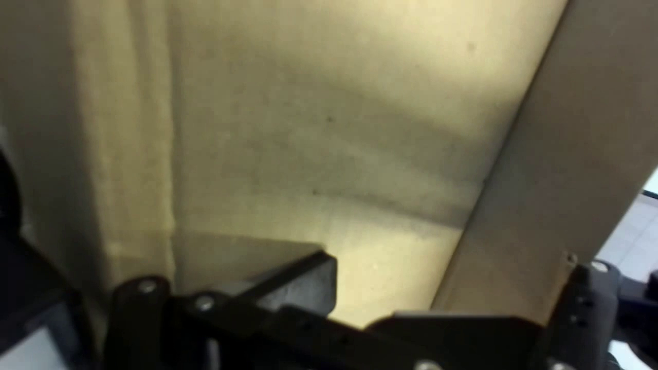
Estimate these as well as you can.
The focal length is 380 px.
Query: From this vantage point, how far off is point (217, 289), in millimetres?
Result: I'd estimate 103 millimetres.
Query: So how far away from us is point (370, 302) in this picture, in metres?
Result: The depth is 0.193 metres.
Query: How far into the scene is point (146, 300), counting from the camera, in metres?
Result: Depth: 0.097 metres.
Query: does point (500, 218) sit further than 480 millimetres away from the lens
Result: No.
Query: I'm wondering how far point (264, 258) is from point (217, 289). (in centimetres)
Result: My estimate is 3.0 centimetres.
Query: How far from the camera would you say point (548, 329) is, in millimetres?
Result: It's 81 millimetres away.
